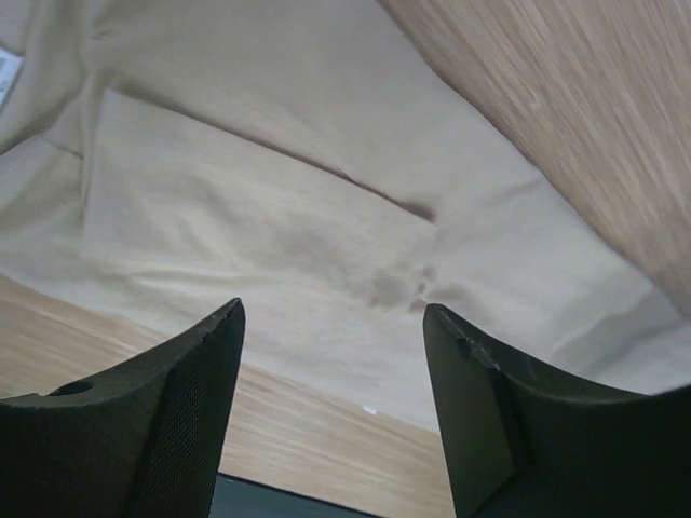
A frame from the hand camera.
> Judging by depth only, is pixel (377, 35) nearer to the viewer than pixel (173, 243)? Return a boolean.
True
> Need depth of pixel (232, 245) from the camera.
24.3 cm.
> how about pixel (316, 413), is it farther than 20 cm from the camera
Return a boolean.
True
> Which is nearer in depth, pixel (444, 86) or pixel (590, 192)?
Pixel (444, 86).
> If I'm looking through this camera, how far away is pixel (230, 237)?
24.0 cm.
